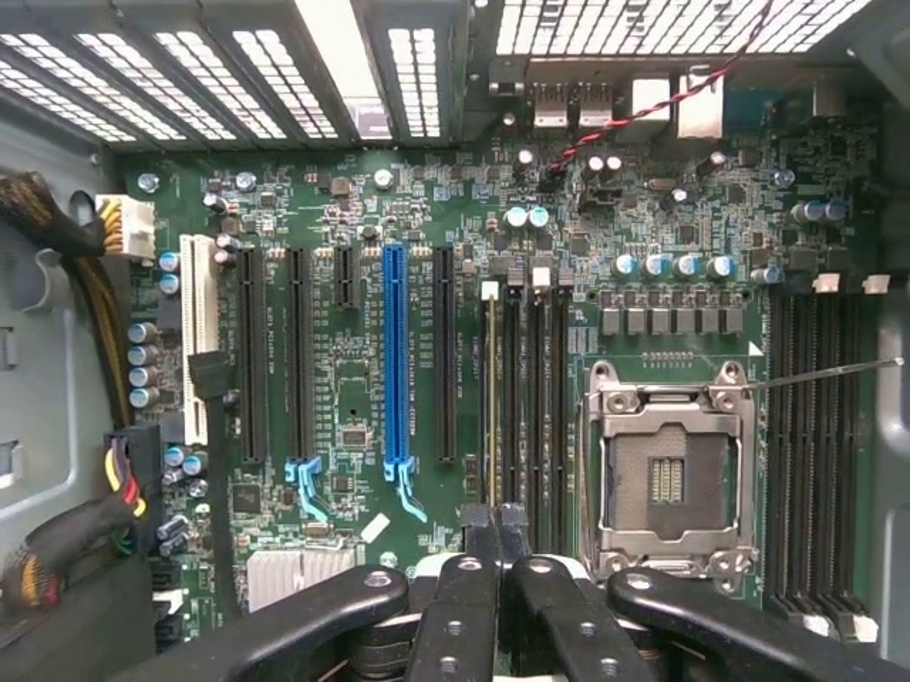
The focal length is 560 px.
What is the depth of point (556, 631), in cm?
8.2
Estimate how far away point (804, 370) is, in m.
0.236
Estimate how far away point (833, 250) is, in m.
0.235
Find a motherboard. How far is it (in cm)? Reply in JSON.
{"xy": [478, 323], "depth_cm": 23.9}
